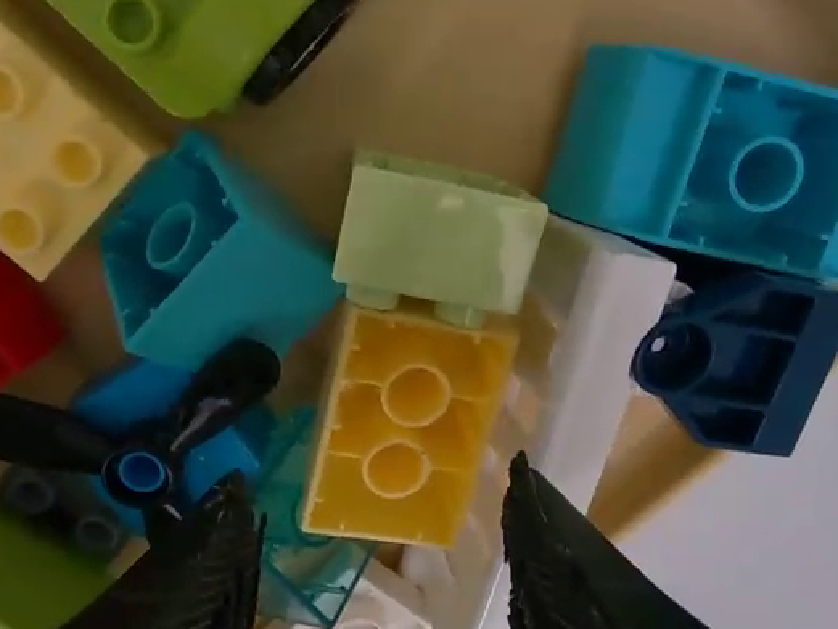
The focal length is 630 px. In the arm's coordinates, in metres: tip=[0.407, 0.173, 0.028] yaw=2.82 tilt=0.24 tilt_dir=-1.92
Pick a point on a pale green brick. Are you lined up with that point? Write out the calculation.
Pale green brick: pixel (441, 234)
Going straight down, the gripper lands at: (368, 449)
Gap right in the picture ≈ 0.012 m
Gap up in the picture ≈ 0.040 m
Picture right, in the arm's axes = (cos(yaw), sin(yaw)) = (cos(2.82), sin(2.82)) = (-0.949, 0.316)
Picture up, in the arm's axes = (-sin(yaw), cos(yaw)) = (-0.316, -0.949)
Move = gap right × picture right + gap up × picture up = 0.012 × (-0.949, 0.316) + 0.040 × (-0.316, -0.949) = (-0.024, -0.034) m
Target = tip + move = (0.407, 0.173) + (-0.024, -0.034) = (0.383, 0.139) m
Length of the move = √((-0.024)² + (-0.034)²) = 0.042 m
Lined up (within 0.02 m)? 0.042 ≥ 0.02, so no
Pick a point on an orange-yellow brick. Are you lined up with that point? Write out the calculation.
Orange-yellow brick: pixel (396, 476)
Going straight down, the gripper lands at: (368, 449)
Gap right in the picture ≈ 0.005 m
Gap up in the picture ≈ -0.007 m
Picture right, in the arm's axes = (cos(yaw), sin(yaw)) = (cos(2.82), sin(2.82)) = (-0.949, 0.316)
Picture up, in the arm's axes = (-sin(yaw), cos(yaw)) = (-0.316, -0.949)
Move = gap right × picture right + gap up × picture up = 0.005 × (-0.949, 0.316) + (-0.007) × (-0.316, -0.949) = (-0.003, 0.008) m
Target = tip + move = (0.407, 0.173) + (-0.003, 0.008) = (0.404, 0.181) m
Length of the move = √((-0.003)² + 0.008²) = 0.009 m
Lined up (within 0.02 m)? 0.009 < 0.02, so yes
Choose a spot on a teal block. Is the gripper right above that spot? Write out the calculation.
Teal block: pixel (208, 250)
Going straight down, the gripper lands at: (368, 449)
Gap right in the picture ≈ -0.027 m
Gap up in the picture ≈ 0.036 m
Picture right, in the arm's axes = (cos(yaw), sin(yaw)) = (cos(2.82), sin(2.82)) = (-0.949, 0.316)
Picture up, in the arm's axes = (-sin(yaw), cos(yaw)) = (-0.316, -0.949)
Move = gap right × picture right + gap up × picture up = -0.027 × (-0.949, 0.316) + 0.036 × (-0.316, -0.949) = (0.014, -0.043) m
Target = tip + move = (0.407, 0.173) + (0.014, -0.043) = (0.421, 0.130) m
Length of the move = √(0.014² + (-0.043)²) = 0.045 m
Lined up (within 0.02 m)? 0.045 ≥ 0.02, so no
